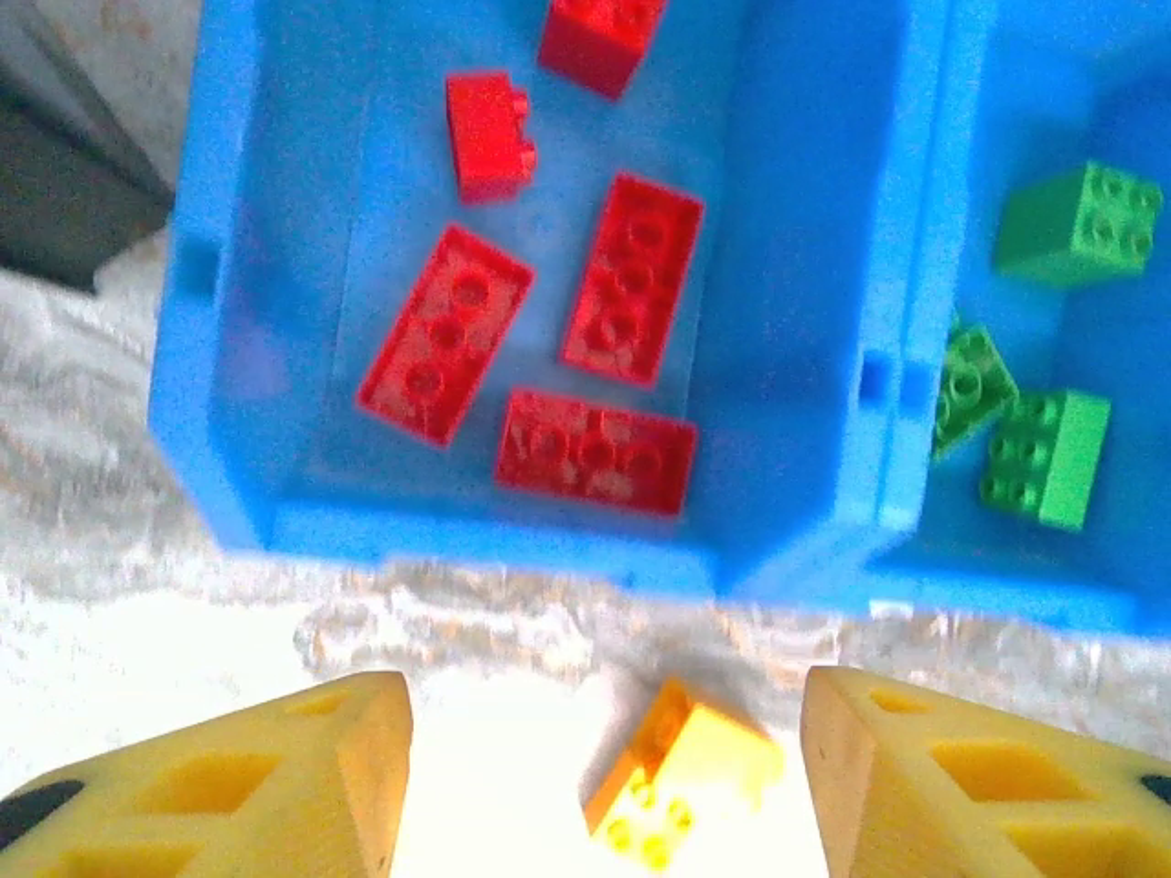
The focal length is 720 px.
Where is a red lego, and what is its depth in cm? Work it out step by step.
Location: (421, 385)
Edges: (400, 424), (491, 247)
Apparent size = √((491 - 400)² + (424 - 247)²) = 199 px
Real size ≈ 6.4 cm
Depth = focal length · real size / apparent size = 720 · 6.4 / 199 = 23.2 cm
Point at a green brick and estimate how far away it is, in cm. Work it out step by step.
Location: (1047, 443)
Edges: (1028, 518), (1059, 392)
Apparent size = √((1059 - 1028)² + (518 - 392)²) = 130 px
Real size ≈ 4.8 cm
Depth = focal length · real size / apparent size = 720 · 4.8 / 130 = 26.6 cm
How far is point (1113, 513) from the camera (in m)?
0.26
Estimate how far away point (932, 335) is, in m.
0.16
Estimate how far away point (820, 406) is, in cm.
17.4
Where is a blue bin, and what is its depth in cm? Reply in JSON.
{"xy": [851, 138], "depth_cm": 17.8}
